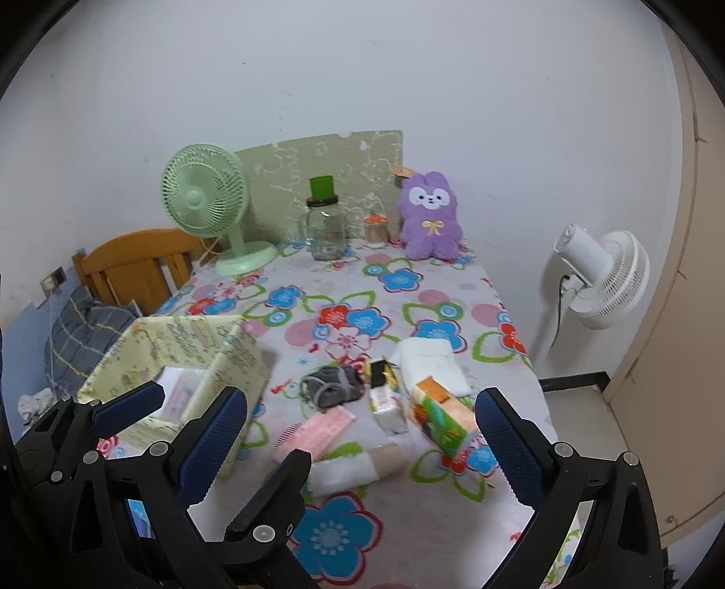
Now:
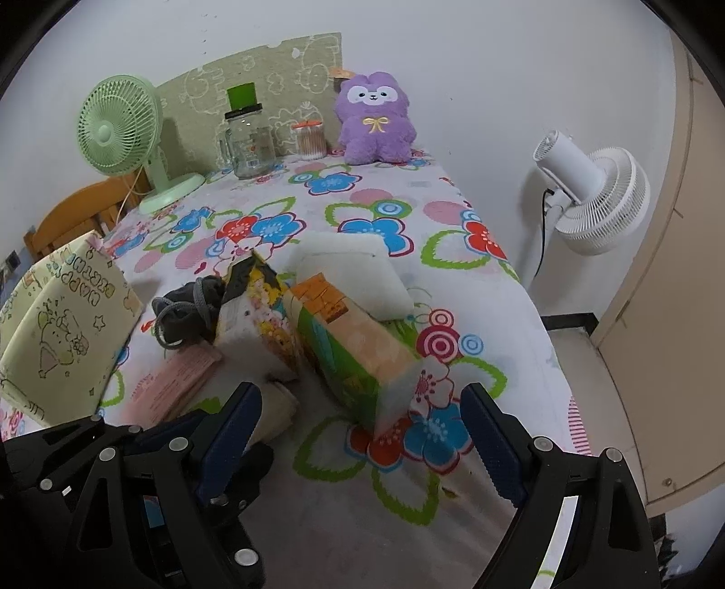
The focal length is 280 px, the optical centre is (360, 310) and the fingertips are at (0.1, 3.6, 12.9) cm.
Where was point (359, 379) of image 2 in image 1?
[456, 430]
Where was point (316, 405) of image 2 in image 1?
[420, 444]
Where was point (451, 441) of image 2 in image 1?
[491, 461]
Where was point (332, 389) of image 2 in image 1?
[432, 435]
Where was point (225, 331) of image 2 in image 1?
[381, 406]
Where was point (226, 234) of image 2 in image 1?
[326, 320]
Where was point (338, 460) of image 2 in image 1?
[434, 472]
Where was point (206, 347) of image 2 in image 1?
[342, 410]
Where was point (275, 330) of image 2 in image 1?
[400, 405]
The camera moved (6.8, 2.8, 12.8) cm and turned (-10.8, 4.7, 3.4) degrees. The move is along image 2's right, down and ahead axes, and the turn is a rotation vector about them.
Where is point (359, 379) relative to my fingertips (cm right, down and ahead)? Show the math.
In image 1: (456, 430)
Lens distortion: too large to triangulate
Depth by eye ≈ 10.3 cm
Right of the camera = (x - centre x) × depth / focal length = (359 - 360) × 10.3 / 280 = 0.0 cm
Down from the camera = (y - centre y) × depth / focal length = (379 - 310) × 10.3 / 280 = 2.5 cm
From the fingertips = (right, down, depth) - fingertips = (0.0, 2.5, 10.3) - (0.1, 3.6, 12.9) = (-0.1, -1.1, -2.6) cm
If I closed now, would that point be between the fingertips? maybe
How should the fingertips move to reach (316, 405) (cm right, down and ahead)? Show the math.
In image 1: (420, 444)
Lens distortion: too large to triangulate
Depth by eye ≈ 14.6 cm
Right of the camera ≈ -2.4 cm
Down from the camera ≈ 5.2 cm
From the fingertips = (right, down, depth) - fingertips = (-2.4, 5.2, 14.6) - (0.1, 3.6, 12.9) = (-2.5, 1.6, 1.7) cm
If I closed now, would that point be between the fingertips? no
